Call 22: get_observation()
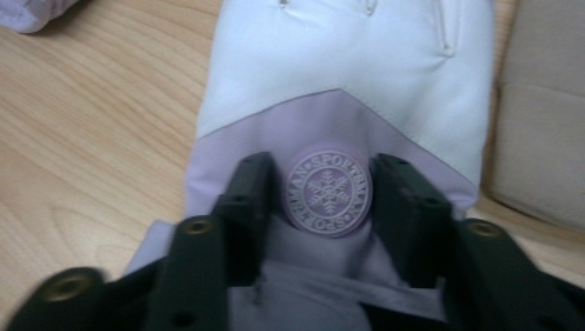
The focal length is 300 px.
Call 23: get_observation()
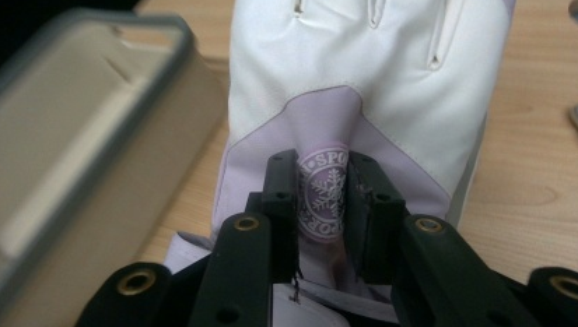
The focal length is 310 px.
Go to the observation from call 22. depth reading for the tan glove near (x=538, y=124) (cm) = 11.8
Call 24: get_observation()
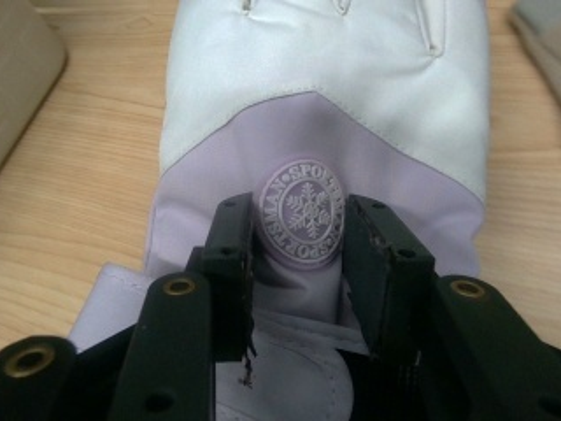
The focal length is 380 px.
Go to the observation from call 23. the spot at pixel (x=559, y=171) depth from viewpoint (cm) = 18.7
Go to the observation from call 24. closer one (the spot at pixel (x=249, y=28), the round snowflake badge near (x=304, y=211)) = round snowflake badge near (x=304, y=211)
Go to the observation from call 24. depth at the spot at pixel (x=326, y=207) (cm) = 9.9
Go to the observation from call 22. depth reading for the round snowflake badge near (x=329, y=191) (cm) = 8.8
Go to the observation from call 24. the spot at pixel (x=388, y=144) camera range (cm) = 9.8
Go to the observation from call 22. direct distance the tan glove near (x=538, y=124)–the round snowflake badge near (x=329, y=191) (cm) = 9.5
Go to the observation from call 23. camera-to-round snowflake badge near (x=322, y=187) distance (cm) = 9.4
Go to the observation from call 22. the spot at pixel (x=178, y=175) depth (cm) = 13.4
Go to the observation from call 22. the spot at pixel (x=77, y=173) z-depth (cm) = 13.9
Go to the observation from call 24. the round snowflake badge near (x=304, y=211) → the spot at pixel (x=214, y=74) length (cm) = 4.3
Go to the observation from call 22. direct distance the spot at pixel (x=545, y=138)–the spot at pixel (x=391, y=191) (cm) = 8.1
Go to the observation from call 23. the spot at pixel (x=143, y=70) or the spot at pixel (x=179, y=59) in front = spot at pixel (x=179, y=59)
